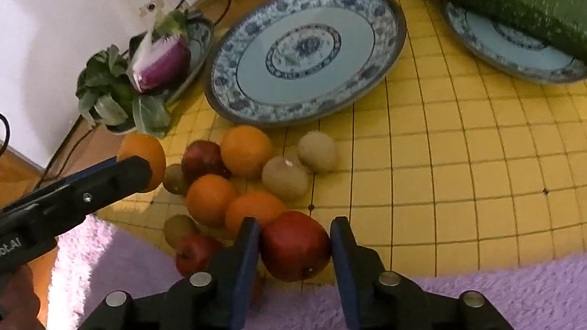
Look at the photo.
[request] Before I do anything, I need to know how wide the red apple at (x=295, y=244) is. Answer in centimetres.
[reply] Around 3.1cm across.
[request] what is distance of the red apple at (x=295, y=244) to the camera
Answer in centimetres.
[reply] Estimated at 11.1cm.
